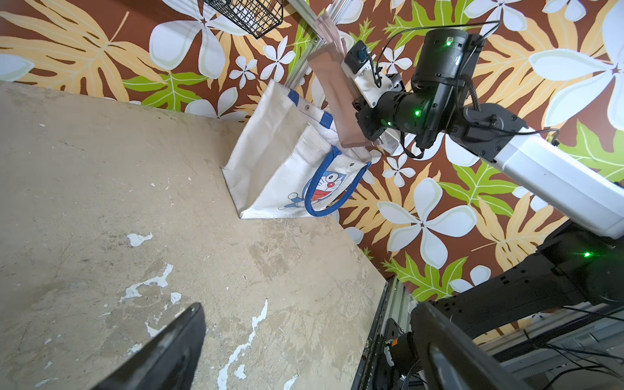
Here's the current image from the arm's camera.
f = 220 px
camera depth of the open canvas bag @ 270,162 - 45 centimeters
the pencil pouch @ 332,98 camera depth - 45 centimeters
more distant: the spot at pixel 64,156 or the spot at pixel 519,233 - the spot at pixel 519,233
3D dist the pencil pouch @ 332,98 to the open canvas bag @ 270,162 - 18 centimeters
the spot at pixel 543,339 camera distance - 55 centimeters
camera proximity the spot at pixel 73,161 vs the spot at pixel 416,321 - the spot at pixel 416,321
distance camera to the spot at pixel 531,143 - 28 centimeters
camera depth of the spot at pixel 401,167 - 70 centimeters
